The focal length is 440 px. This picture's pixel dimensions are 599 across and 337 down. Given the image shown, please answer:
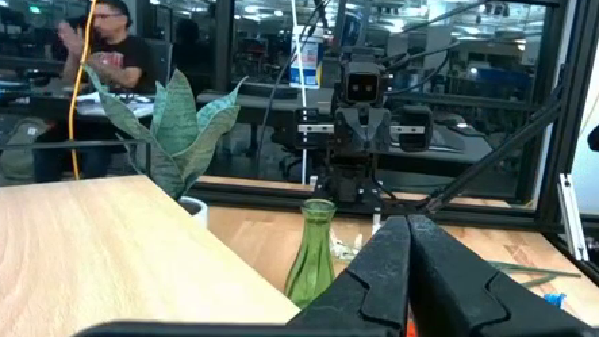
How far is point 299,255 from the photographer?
459 millimetres

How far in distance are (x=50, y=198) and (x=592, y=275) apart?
2.217 ft

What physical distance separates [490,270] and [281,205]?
0.73 meters

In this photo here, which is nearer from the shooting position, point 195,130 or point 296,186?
point 195,130

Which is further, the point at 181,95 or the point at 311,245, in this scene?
the point at 181,95

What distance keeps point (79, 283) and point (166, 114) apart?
0.956ft

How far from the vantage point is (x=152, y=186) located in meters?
0.41

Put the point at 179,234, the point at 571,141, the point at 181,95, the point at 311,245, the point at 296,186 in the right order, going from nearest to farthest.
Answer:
the point at 179,234 → the point at 311,245 → the point at 181,95 → the point at 571,141 → the point at 296,186

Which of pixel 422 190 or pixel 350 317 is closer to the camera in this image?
pixel 350 317

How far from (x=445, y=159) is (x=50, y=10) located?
2.04 metres

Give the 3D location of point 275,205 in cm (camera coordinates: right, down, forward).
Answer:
(-4.1, 6.5, 79.7)

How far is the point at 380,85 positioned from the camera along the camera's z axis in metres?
0.59

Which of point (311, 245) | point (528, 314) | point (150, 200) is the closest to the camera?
point (528, 314)

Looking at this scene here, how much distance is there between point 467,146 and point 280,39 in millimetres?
596

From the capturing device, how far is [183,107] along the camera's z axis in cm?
51.0

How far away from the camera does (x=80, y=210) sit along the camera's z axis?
0.35m

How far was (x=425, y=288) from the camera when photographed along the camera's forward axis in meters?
0.08

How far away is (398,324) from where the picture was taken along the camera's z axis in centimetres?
6.0

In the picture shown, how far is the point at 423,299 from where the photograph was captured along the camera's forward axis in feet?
0.28

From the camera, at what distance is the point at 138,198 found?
0.38m

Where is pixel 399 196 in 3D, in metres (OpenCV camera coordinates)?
(0.206, 0.058, 0.881)

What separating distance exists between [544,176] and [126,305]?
2.374 ft

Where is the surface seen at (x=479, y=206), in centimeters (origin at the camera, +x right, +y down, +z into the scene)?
(34.2, 7.2, 79.8)
